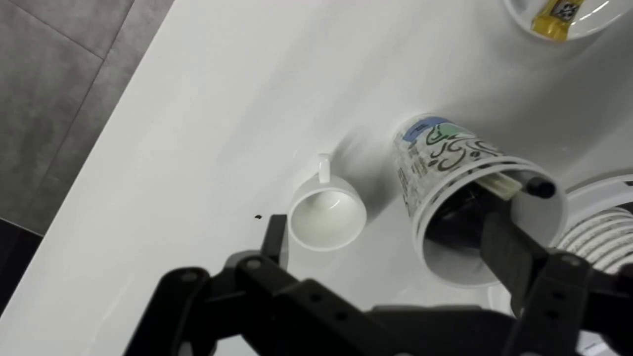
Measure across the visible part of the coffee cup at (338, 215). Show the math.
Actual size ≈ 6.3 cm
Opposite edges: (297, 189), (362, 231)
Apparent size = √((362 − 297)² + (231 − 189)²) = 77 px
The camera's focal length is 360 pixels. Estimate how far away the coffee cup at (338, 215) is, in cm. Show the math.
Distance from the camera = focal length × actual size / apparent size = 360 × 6.3 / 77 = 29.5 cm
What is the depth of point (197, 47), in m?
0.263
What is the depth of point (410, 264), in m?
0.389
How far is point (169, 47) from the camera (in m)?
0.262
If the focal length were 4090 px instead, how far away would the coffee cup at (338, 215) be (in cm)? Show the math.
Distance from the camera = focal length × actual size / apparent size = 4090 × 6.3 / 77 = 334.6 cm
